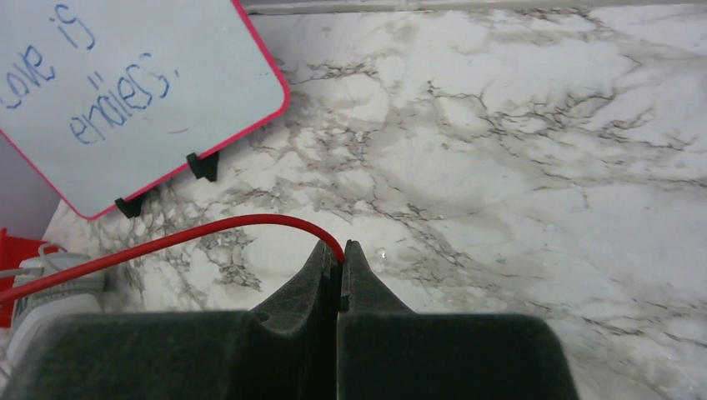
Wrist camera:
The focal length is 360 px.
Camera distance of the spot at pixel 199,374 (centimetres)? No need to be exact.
3 cm.
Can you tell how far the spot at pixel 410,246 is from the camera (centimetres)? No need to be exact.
30 cm.
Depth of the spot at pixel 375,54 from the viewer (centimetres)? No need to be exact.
38 cm.
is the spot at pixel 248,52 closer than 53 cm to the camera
Yes.
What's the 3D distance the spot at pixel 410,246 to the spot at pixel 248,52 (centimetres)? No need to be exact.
25 cm.
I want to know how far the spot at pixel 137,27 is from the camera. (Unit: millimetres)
373 mm.
